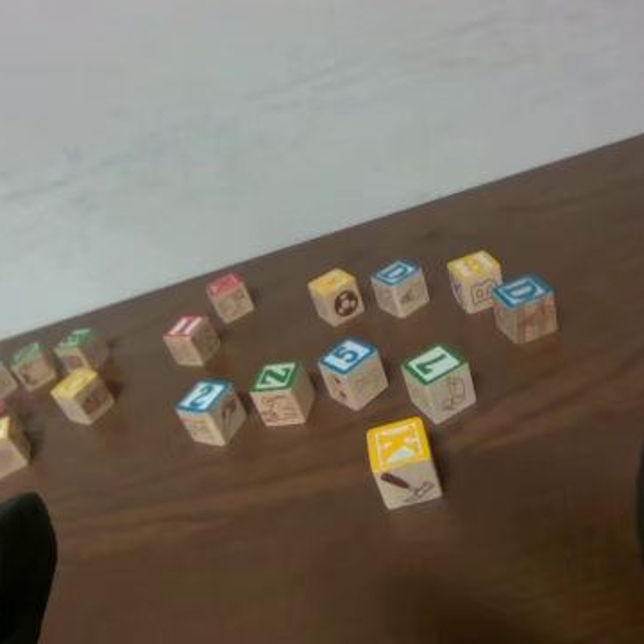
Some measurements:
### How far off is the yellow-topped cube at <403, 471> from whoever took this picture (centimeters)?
28.7

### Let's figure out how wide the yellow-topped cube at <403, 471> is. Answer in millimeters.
31

